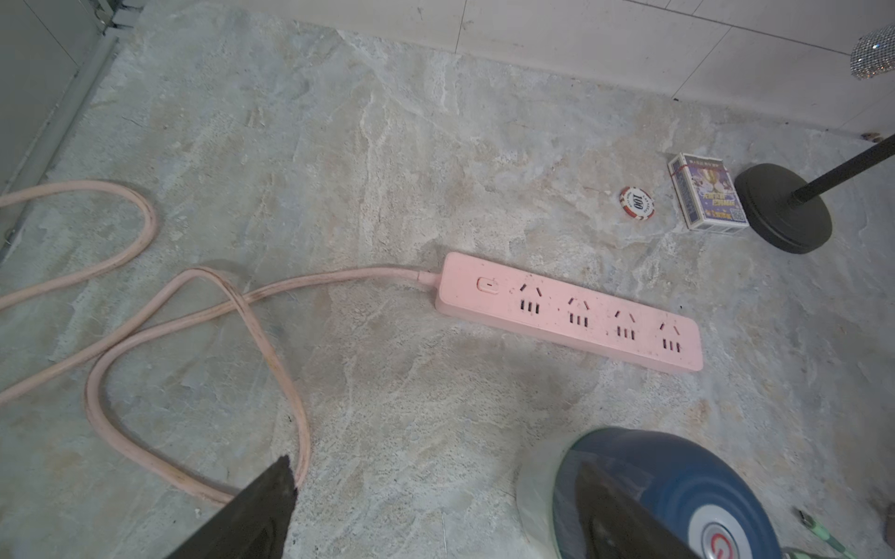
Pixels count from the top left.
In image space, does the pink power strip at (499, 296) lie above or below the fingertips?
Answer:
Above.
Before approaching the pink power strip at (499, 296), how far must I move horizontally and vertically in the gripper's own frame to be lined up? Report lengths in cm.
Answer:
Right: 5.1 cm, down: 2.4 cm.
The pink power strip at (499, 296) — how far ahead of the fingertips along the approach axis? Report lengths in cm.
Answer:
15.4 cm.
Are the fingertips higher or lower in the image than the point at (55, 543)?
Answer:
Higher.
